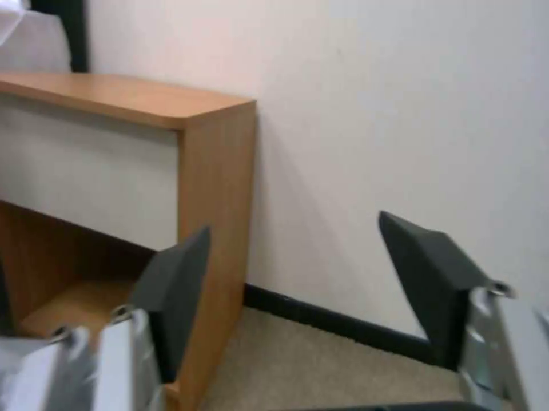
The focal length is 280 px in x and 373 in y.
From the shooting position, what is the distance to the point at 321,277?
2.402 feet

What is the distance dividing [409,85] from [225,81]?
41.4 cm

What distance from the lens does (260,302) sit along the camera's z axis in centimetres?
78.9

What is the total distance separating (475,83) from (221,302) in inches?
24.59

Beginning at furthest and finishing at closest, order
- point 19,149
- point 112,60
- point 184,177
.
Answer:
point 112,60
point 19,149
point 184,177

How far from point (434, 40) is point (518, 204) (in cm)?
31.7

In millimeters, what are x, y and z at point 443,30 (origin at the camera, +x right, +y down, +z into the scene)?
(332, -254, 544)

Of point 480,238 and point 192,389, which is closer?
point 192,389

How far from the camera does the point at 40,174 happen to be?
44.7 cm

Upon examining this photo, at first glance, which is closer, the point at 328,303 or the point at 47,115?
the point at 47,115

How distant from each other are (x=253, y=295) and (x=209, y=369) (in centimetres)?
22.7

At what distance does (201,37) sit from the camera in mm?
663

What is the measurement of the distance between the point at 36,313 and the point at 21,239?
0.434 ft

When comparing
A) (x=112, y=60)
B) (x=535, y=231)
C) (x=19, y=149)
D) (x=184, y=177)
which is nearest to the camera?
(x=184, y=177)

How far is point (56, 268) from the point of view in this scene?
0.620 meters

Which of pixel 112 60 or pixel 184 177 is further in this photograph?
pixel 112 60

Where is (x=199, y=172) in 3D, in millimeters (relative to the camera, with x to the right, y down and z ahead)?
(-114, -35, 425)

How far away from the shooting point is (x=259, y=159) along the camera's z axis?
0.697 metres

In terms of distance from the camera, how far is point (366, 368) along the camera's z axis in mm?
681

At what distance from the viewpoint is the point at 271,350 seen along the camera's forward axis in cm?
69.2

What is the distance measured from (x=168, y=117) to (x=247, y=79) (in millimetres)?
344

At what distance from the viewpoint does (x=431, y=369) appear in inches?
27.46

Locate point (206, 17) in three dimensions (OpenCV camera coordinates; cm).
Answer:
(-15.9, -32.4, 64.9)
